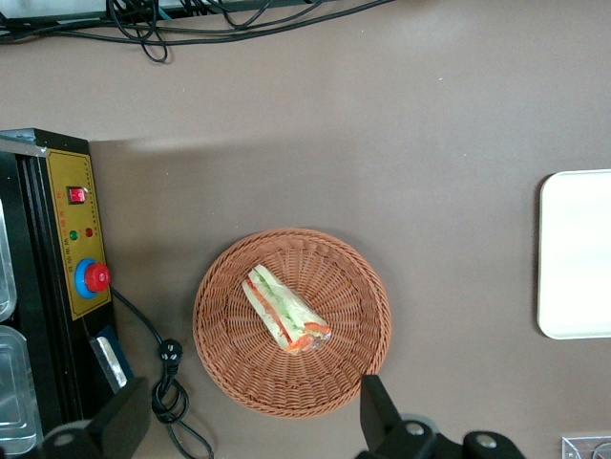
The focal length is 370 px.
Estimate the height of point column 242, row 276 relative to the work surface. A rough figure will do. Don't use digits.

Twenty millimetres

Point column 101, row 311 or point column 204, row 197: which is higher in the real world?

Point column 101, row 311

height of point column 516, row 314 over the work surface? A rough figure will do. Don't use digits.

Zero millimetres

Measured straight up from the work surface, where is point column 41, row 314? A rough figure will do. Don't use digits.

One hundred fifty-four millimetres

